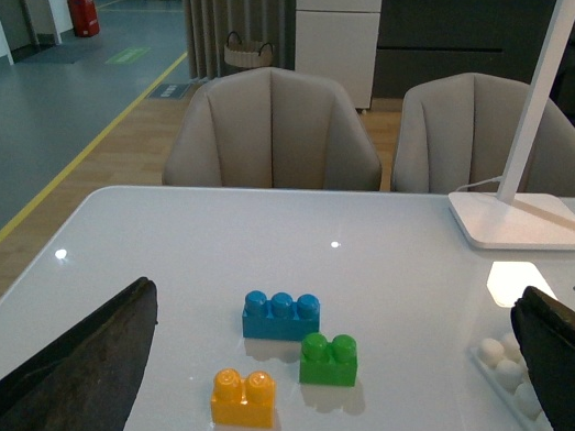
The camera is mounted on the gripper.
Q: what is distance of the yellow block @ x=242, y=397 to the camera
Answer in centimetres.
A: 43.3 cm
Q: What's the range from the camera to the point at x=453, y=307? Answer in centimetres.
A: 60.6 cm
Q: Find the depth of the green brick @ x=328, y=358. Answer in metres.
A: 0.476 m
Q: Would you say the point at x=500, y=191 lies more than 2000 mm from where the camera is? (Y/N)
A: N
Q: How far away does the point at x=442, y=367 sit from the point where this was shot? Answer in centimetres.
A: 51.2 cm
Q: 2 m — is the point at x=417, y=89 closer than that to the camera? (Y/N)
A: Y
